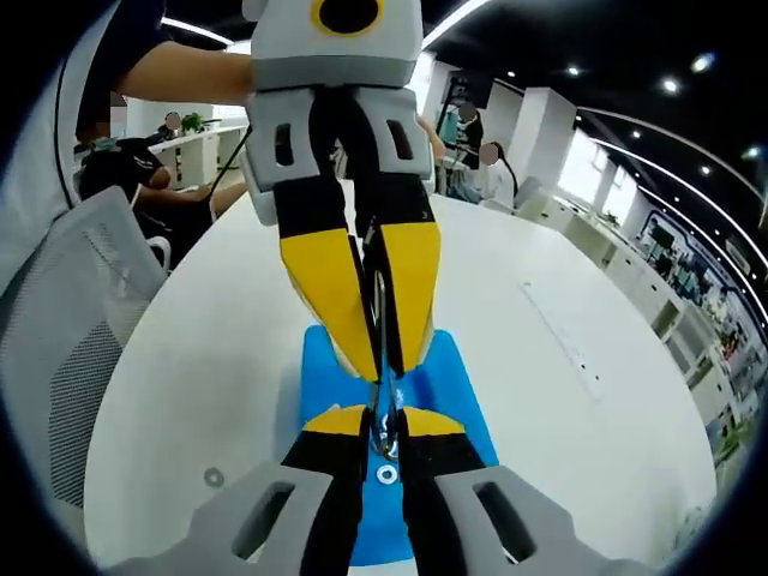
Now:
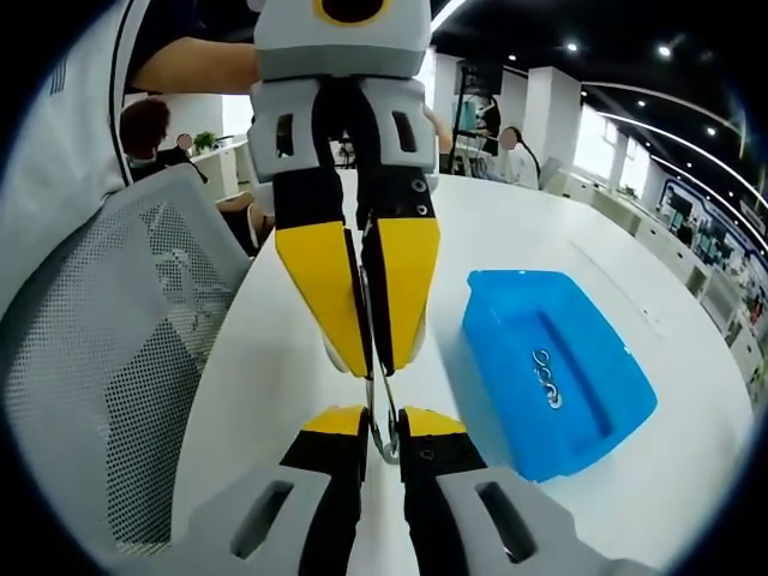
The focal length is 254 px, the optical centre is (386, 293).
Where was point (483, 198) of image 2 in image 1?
hidden
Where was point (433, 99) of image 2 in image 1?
[424, 107]
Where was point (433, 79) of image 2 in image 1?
[428, 87]
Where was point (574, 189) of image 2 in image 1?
[553, 210]
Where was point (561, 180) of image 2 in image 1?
[540, 200]
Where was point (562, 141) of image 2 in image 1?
[548, 162]
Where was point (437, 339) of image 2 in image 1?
[281, 383]
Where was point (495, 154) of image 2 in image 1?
[474, 167]
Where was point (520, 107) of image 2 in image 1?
[510, 124]
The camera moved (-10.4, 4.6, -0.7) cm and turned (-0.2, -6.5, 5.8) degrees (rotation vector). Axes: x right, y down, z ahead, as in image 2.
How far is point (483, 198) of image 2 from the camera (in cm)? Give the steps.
Same point in image 1: hidden, so can't triangulate
Estimated depth ≈ 58.2 cm
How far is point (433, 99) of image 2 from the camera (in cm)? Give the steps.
Same point in image 1: (424, 107)
Lens distortion: too large to triangulate
Estimated depth ≈ 319.7 cm
